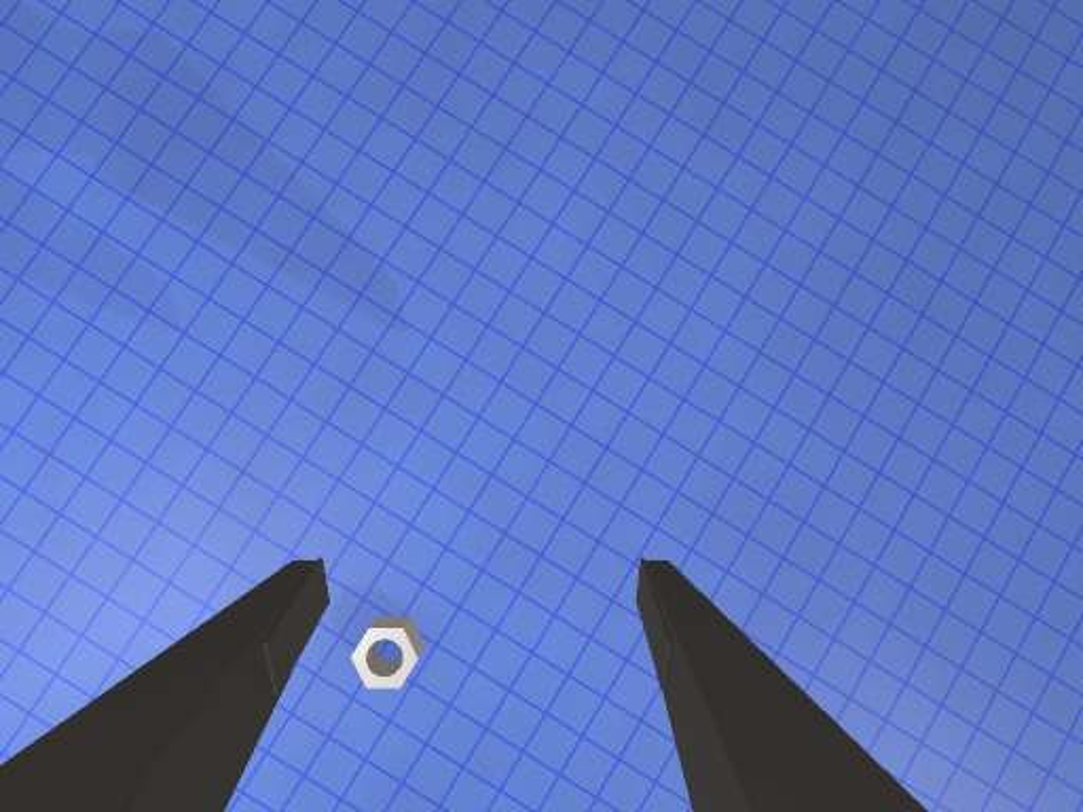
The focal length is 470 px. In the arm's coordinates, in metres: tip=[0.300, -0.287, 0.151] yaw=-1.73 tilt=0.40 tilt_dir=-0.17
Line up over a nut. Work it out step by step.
Nut: pixel (381, 667)
Going straight down, the gripper lands at: (501, 522)
Offset right in the picture ≈ -0.040 m
Offset up in the picture ≈ -0.048 m
Picture right, in the arm's axes = (cos(yaw), sin(yaw)) = (cos(-1.73), sin(-1.73)) = (-0.159, -0.987)
Picture up, in the arm's axes = (-sin(yaw), cos(yaw)) = (0.987, -0.159)
Move = offset right * picture right + offset up * picture up = -0.040 * (-0.159, -0.987) + (-0.048) * (0.987, -0.159) = (-0.041, 0.047) m
New position = tip + move = (0.300, -0.287) + (-0.041, 0.047) = (0.259, -0.240) m
Length of the move = sqrt((-0.041)^2 + 0.047^2) = 0.062 m
Lined up before the move (within 0.02 m)? 0.062 >= 0.02, so no
